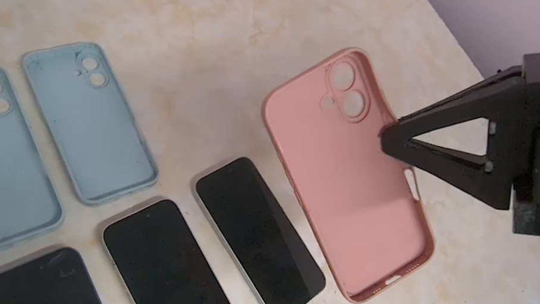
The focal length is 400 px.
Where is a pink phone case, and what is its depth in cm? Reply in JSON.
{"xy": [349, 182], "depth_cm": 26.3}
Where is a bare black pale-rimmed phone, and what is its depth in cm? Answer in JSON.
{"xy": [266, 246], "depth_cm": 37.8}
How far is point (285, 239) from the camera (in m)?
0.387
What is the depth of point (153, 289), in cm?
32.3
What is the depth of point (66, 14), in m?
0.400
